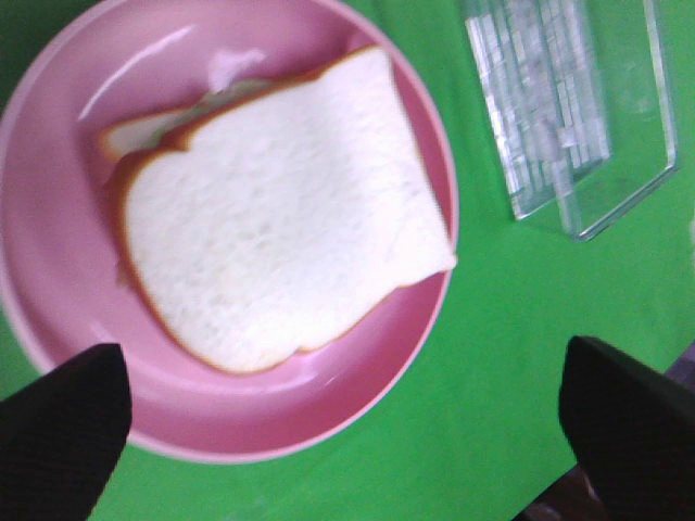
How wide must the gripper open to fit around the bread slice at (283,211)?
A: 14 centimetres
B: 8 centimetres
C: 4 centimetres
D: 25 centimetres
A
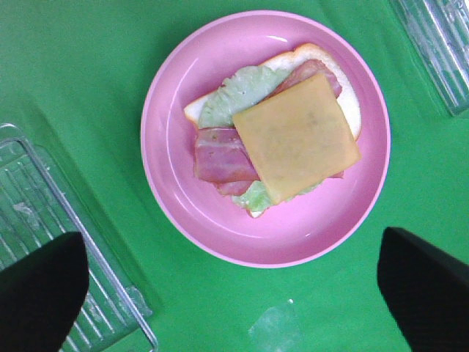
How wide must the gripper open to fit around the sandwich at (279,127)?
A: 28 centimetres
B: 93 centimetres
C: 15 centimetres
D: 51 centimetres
C
